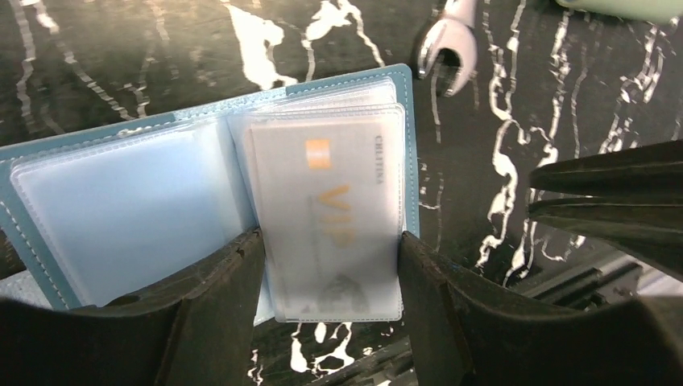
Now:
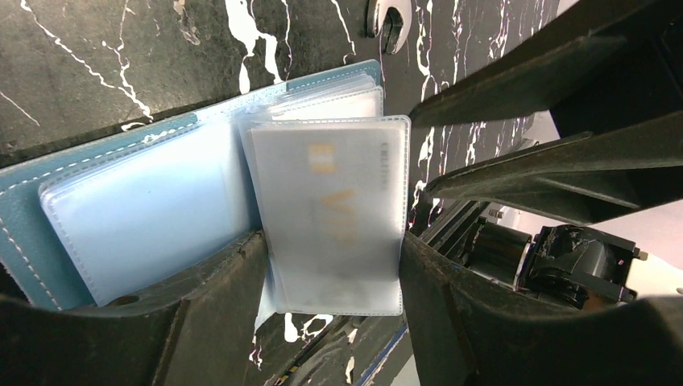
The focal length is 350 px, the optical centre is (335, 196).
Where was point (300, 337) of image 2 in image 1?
[309, 369]
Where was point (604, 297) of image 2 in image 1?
out of view
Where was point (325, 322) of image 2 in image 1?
[344, 362]
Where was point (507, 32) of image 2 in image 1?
[660, 70]
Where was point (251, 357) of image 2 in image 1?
[250, 373]
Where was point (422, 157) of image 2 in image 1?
[496, 209]
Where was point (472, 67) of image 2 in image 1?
[586, 112]
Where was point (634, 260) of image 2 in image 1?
out of view
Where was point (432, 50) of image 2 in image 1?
[517, 92]
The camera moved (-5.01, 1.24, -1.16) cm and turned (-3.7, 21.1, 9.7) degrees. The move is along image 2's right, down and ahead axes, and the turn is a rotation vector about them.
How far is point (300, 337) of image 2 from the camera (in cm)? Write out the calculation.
Same point in image 1: (309, 369)
Lens distortion: small
Without the rotation = (309, 369) rotated by (3.7, -21.1, -9.7) degrees = (204, 368)
Parallax in x = 204 - 300 = -96 px
Pixels from centre = 204 - 335 = -131 px
Depth = (focal length · move right - pixels from centre · move ahead) / parallax = (350 · (-5.01) - (-131) · (-1.16)) / (-96) = (-1753.5 - 151.96) / (-96) = -1905.46 / (-96) = 19.8 cm
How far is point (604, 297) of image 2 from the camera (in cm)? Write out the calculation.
Same point in image 1: out of view, so can't triangulate
Depth ≈ 30.3 cm
